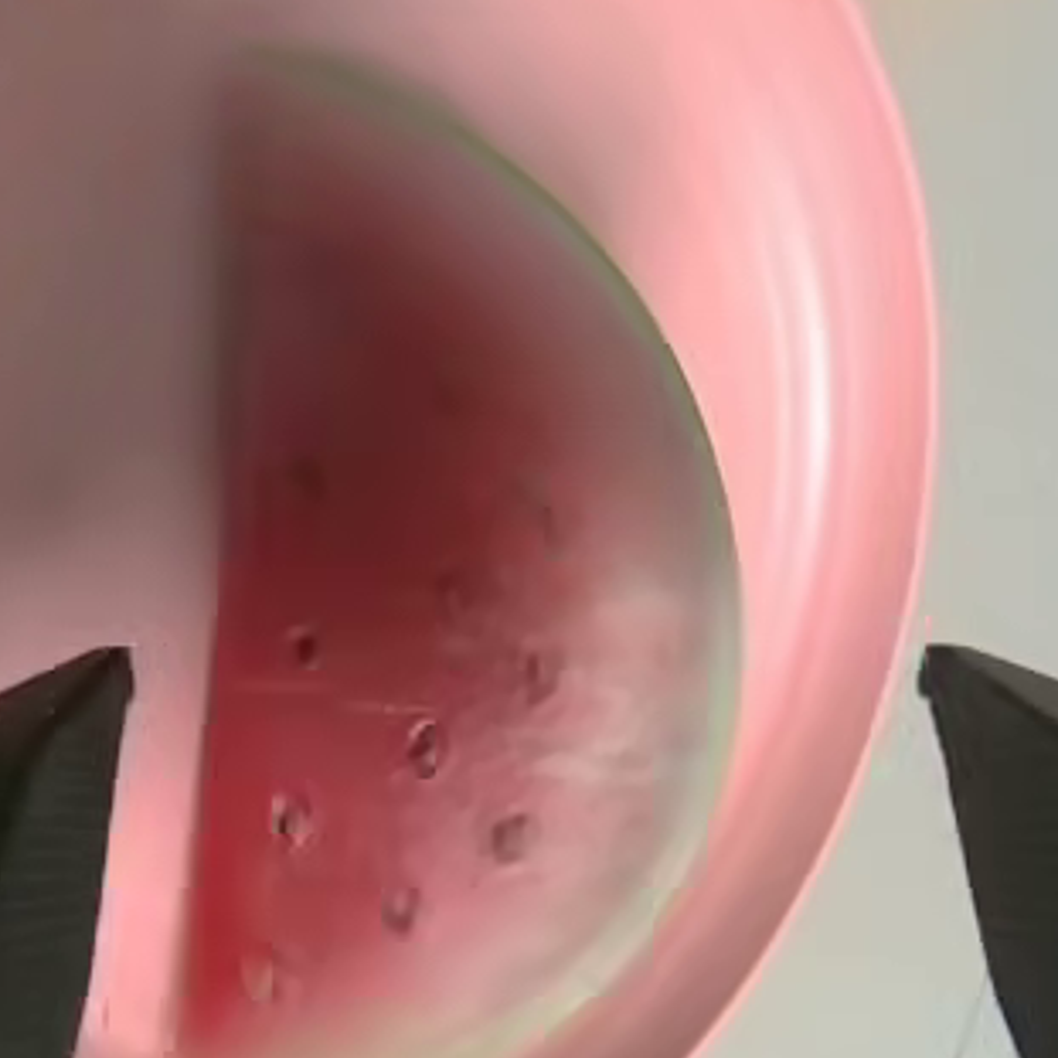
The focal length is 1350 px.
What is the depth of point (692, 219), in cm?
20.8
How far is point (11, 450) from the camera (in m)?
0.152
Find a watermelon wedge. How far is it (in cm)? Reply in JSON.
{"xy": [477, 658], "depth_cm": 16.5}
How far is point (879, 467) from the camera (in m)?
0.243
